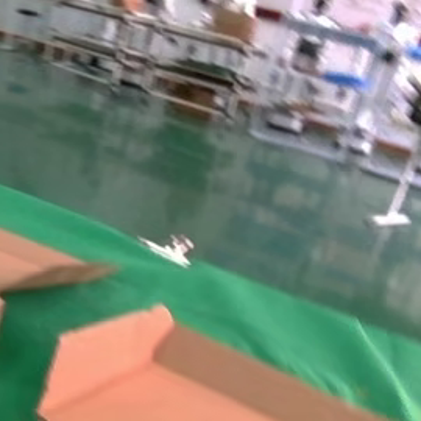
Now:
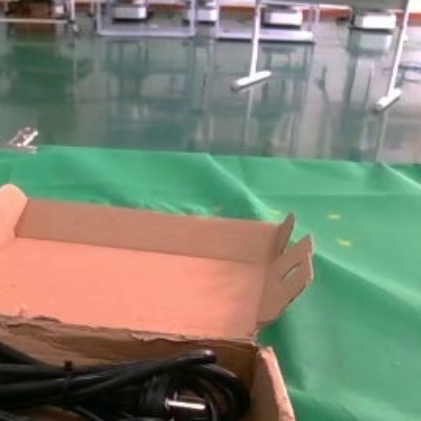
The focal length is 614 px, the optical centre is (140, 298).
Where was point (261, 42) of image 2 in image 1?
[408, 187]
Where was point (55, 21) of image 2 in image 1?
[212, 110]
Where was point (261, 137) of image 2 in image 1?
[378, 276]
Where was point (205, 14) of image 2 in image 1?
[357, 143]
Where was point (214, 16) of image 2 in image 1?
[366, 147]
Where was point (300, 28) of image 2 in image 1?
out of view
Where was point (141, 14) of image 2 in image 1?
[294, 126]
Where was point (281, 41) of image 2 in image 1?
out of view
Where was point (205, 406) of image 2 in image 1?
out of view
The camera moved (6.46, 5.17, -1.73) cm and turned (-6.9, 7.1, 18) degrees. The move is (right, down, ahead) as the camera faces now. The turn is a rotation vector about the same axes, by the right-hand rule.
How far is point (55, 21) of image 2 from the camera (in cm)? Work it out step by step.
In image 1: (212, 110)
Lens distortion: small
Corrected for the turn = (212, 110) rotated by (6.9, -7.1, -18) degrees = (62, 25)
Disparity in x = 62 - 55 = 7 px, too small to triangulate
Estimated depth ~ 482.7 cm
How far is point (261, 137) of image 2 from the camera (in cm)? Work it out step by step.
In image 1: (378, 276)
Lens distortion: small
Corrected for the turn = (378, 276) rotated by (6.9, -7.1, -18) degrees = (269, 145)
Disparity in x = 269 - 261 = 8 px, too small to triangulate
Estimated depth ~ 297.4 cm
